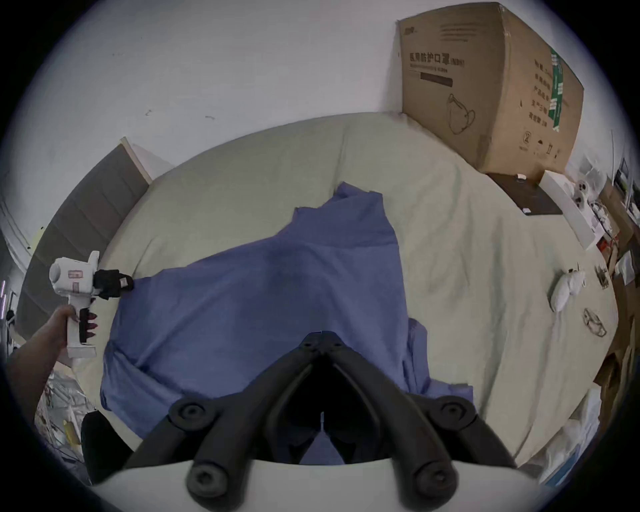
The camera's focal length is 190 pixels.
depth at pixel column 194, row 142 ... 75 cm.
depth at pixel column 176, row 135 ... 68 cm.
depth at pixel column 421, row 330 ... 18 cm.
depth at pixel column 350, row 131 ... 55 cm.
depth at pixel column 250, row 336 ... 21 cm.
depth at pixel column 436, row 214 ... 28 cm.
